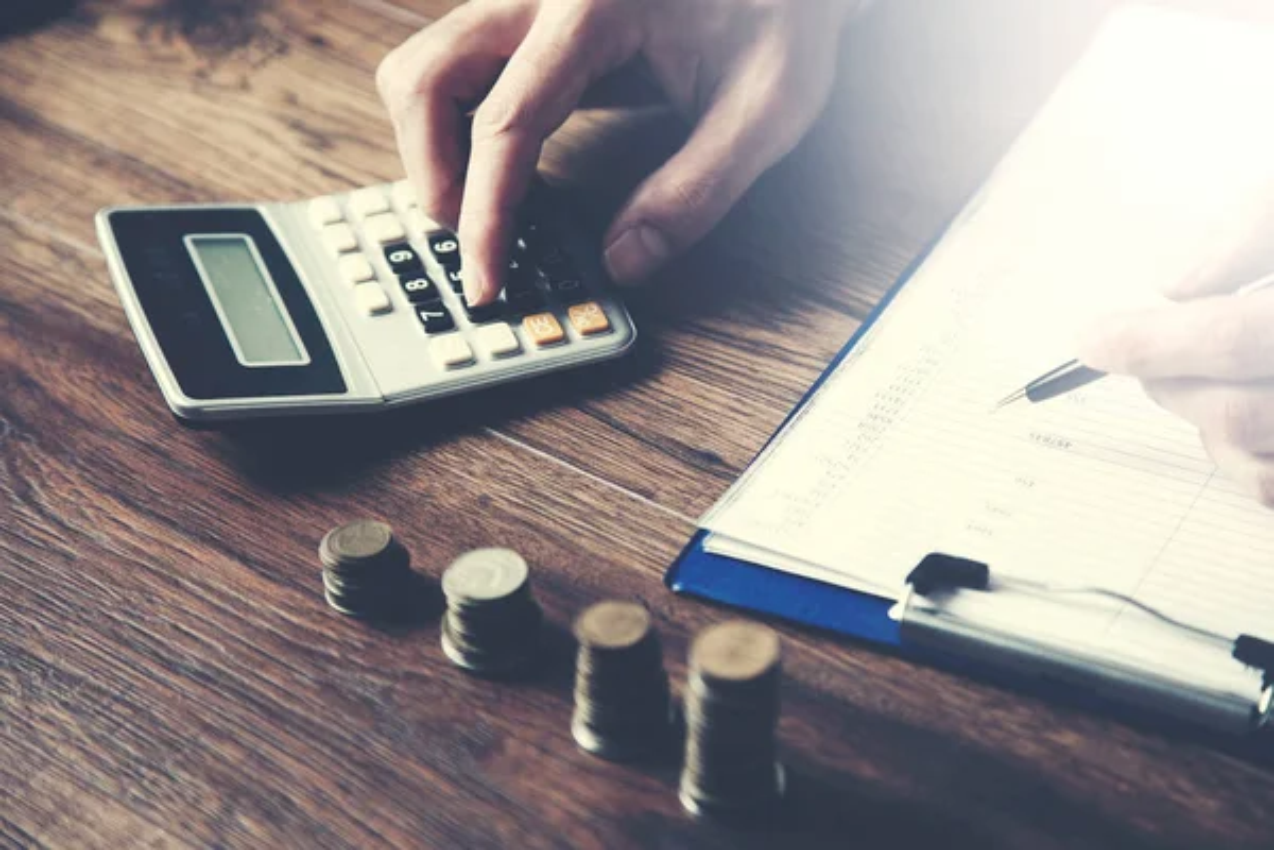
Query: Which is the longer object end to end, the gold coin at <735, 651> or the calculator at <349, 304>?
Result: The calculator
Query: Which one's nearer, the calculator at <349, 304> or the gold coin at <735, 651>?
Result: The gold coin
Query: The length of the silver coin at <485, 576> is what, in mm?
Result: 21 millimetres
